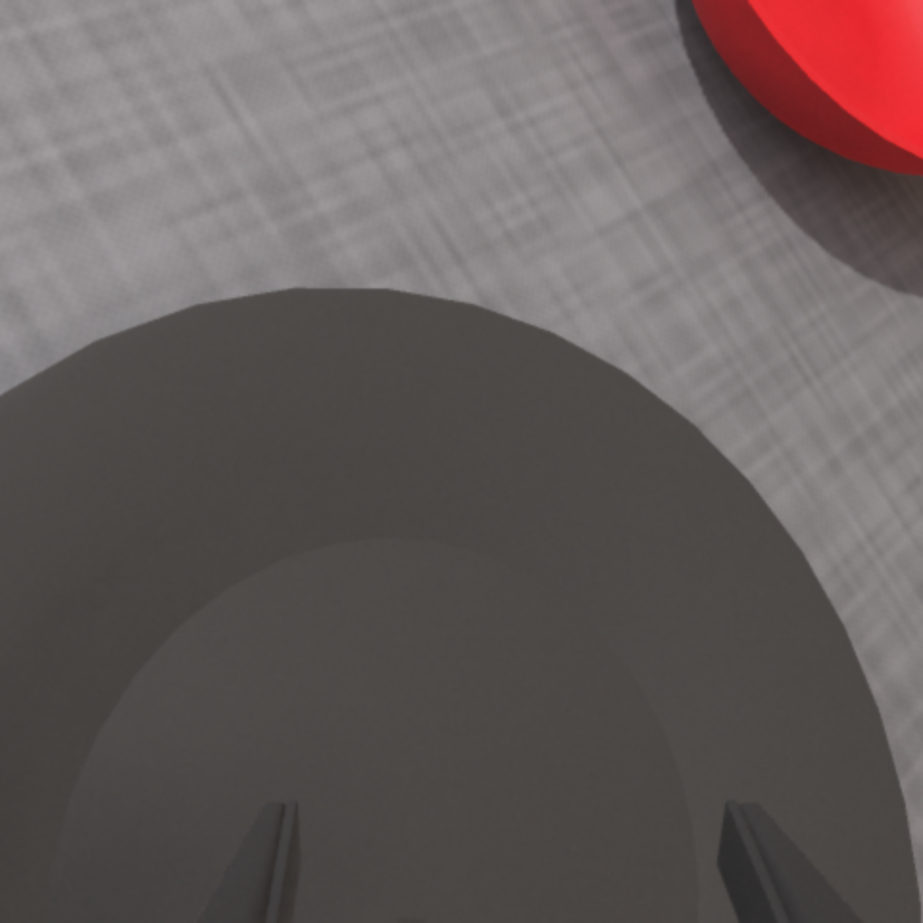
* **left/right shift for the plate at column 308, row 633:** left: 0.029 metres
* **shift to point the gripper at the surface at column 162, row 204:** left: 0.058 metres and up: 0.056 metres
* **fingers-to-surface at column 883, row 162 vertical offset, gripper frame:** up: 0.059 metres
